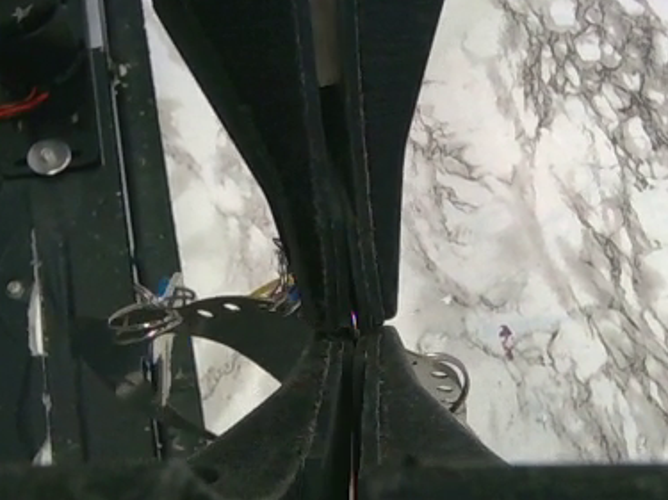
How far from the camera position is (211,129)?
1.766 feet

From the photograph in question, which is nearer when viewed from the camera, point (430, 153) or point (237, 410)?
point (237, 410)

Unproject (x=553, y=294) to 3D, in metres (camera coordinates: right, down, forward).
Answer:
(0.157, 0.032, 0.488)

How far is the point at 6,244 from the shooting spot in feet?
1.632

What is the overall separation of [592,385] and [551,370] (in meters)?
0.029

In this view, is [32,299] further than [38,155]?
No

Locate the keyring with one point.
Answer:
(200, 308)

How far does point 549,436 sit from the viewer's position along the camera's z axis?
0.448m

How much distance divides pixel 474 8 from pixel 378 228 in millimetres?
528

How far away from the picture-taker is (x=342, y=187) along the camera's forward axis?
0.375 ft

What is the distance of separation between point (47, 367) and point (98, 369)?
0.033 metres

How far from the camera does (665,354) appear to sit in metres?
0.471

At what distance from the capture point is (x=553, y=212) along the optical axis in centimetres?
51.4

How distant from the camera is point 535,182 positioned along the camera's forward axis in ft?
1.718

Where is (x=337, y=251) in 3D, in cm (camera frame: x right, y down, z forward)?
(0.1, 0.0, 12.0)

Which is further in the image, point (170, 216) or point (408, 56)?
point (170, 216)

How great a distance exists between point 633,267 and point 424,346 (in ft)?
0.553

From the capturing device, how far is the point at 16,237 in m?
0.499
